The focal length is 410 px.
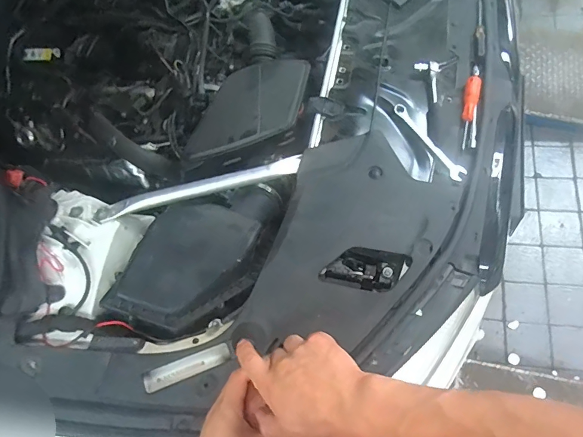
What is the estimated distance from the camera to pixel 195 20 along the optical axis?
960 mm

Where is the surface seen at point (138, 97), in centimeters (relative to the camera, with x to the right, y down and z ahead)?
(-32.9, -26.3, 92.6)

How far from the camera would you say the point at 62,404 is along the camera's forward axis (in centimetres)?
67.4

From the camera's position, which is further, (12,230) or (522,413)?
(12,230)

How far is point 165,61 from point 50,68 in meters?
0.303

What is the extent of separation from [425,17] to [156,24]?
61.3cm

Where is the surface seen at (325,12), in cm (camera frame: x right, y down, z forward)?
(10.0, -59.5, 117.7)

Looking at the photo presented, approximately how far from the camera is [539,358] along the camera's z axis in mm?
1394

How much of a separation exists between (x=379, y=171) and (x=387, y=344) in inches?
12.53

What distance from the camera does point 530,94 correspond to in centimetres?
165.5

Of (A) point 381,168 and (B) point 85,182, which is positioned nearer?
(A) point 381,168

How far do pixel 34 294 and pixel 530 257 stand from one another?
1584 mm

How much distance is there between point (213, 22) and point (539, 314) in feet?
4.782

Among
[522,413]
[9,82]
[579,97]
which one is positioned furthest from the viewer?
[579,97]

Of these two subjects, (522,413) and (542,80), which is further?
(542,80)

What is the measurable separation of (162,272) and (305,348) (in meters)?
0.378

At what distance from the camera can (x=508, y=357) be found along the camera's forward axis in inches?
55.11

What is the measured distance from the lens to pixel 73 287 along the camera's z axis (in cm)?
76.3

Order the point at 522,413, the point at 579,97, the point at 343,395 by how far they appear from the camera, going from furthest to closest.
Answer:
the point at 579,97 > the point at 343,395 > the point at 522,413

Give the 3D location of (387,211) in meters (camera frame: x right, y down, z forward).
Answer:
(0.183, -0.013, 0.762)

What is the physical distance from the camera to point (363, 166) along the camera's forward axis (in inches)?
30.77

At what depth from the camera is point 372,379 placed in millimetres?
369

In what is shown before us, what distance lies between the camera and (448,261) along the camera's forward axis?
0.729 meters
